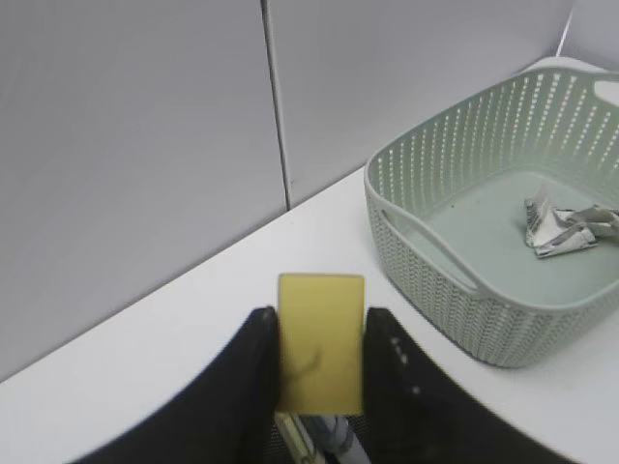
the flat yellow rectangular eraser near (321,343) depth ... 113 millimetres
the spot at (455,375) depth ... 293 millimetres
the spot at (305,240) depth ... 378 millimetres
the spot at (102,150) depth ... 266 millimetres
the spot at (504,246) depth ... 358 millimetres
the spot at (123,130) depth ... 268 millimetres
